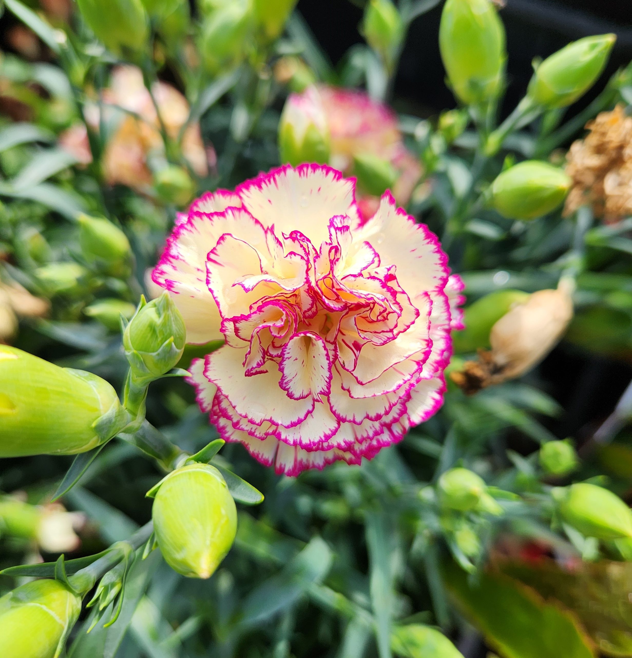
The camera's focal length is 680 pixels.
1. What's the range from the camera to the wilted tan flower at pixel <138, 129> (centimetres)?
18.6 cm
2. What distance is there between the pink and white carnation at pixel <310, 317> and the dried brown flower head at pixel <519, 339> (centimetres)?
5.2 cm
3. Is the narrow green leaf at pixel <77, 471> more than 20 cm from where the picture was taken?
no
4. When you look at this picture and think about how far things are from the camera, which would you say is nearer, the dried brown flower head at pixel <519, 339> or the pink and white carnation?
the pink and white carnation
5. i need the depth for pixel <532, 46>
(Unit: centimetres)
17.8 cm
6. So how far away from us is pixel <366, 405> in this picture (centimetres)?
10.2 cm
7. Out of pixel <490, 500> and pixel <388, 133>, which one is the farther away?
pixel <388, 133>
